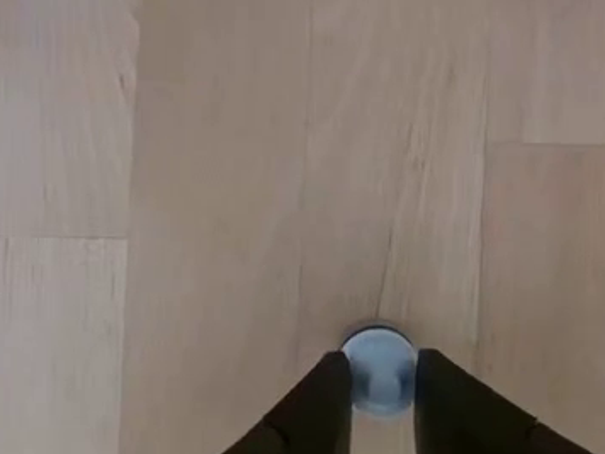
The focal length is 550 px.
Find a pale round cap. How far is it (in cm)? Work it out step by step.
Pixel: (379, 371)
Edges: (374, 327), (392, 414)
Size in pixels = √((392 - 374)² + (414 - 327)²) = 89 px
Physical size ≈ 1.8 cm
Distance from the camera = focal length · physical size / size in pixels = 550 · 1.8 / 89 = 11.1 cm
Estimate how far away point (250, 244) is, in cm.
14.3
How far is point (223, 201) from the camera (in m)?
0.14
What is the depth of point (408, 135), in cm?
14.3
